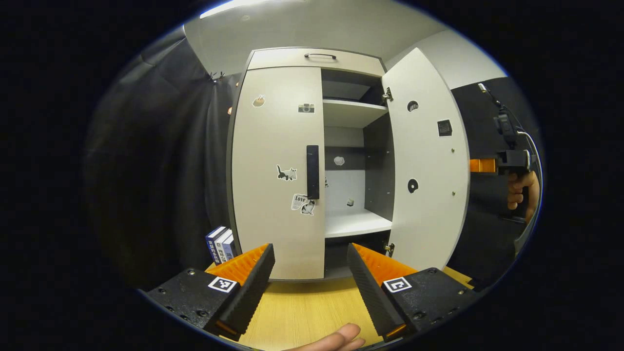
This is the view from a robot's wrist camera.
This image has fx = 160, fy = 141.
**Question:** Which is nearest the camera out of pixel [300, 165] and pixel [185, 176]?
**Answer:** pixel [300, 165]

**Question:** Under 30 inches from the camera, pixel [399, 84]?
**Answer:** yes

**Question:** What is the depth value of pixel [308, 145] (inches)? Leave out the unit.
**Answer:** 14.0

